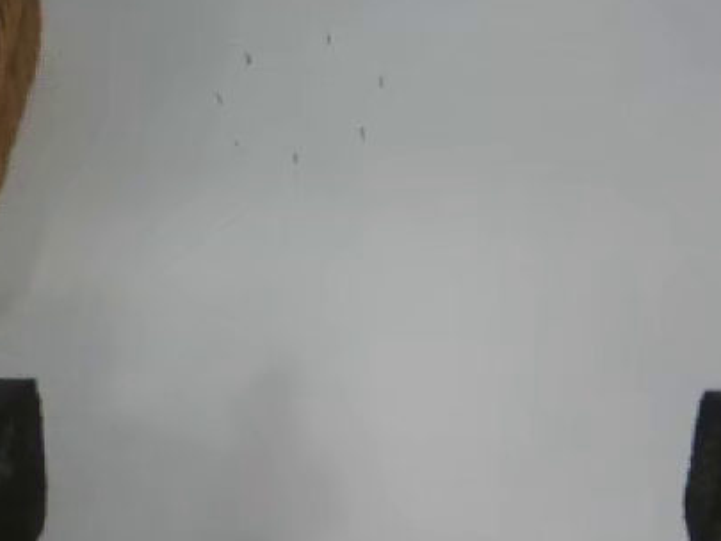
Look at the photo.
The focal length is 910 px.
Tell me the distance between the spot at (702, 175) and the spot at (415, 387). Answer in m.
0.175
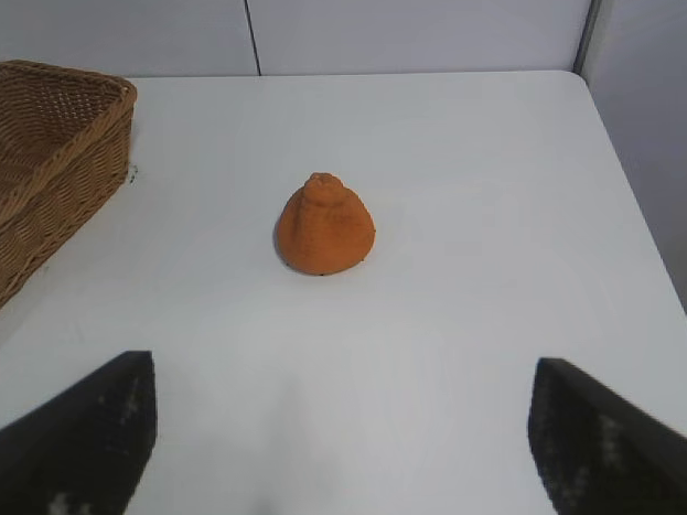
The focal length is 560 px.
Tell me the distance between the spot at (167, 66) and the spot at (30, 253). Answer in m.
0.353
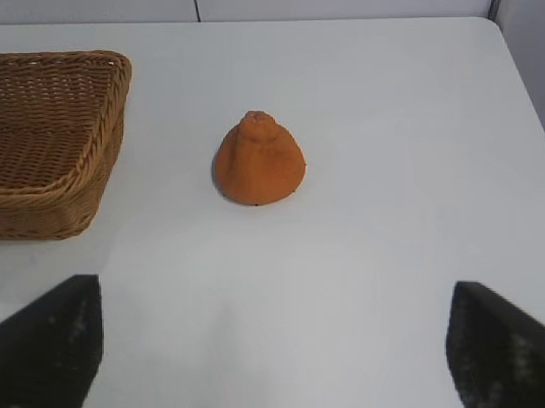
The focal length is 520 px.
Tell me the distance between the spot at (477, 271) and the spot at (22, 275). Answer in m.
0.363
